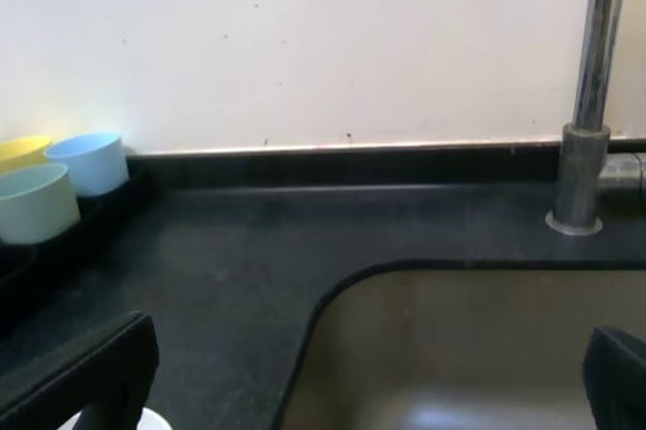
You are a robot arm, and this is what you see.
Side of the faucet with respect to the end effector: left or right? Right.
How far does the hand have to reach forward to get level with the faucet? 26.3 cm.
